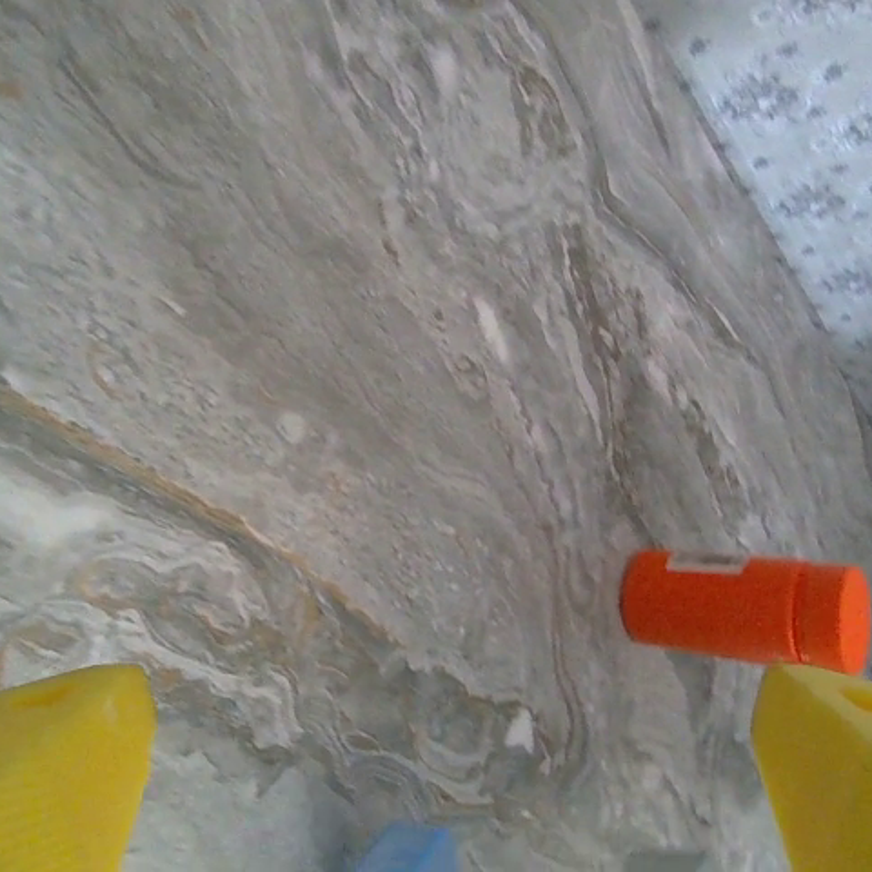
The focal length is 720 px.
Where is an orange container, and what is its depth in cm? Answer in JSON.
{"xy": [758, 609], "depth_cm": 33.4}
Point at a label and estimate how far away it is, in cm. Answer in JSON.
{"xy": [722, 564], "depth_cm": 36.0}
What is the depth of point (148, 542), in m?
0.201
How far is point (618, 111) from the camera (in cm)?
40.6
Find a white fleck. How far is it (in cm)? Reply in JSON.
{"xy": [520, 731], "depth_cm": 31.8}
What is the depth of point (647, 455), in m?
0.413
